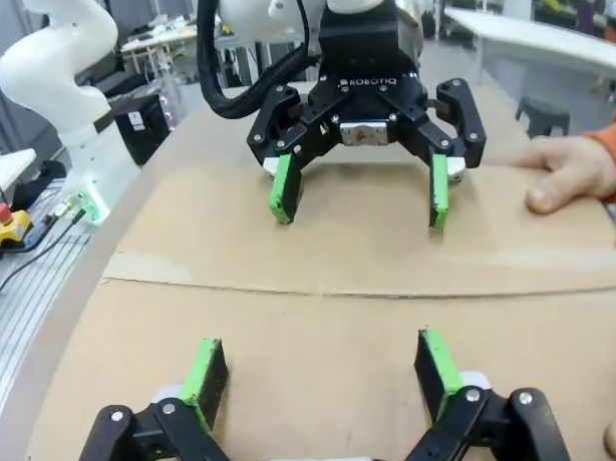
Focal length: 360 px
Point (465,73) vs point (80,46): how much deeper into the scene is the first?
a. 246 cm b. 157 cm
a.
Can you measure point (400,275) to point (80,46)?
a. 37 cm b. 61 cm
b.
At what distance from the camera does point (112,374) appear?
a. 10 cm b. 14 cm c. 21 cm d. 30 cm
b.
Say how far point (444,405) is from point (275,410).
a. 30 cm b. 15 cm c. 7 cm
c.
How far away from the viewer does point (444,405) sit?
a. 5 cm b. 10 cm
b.
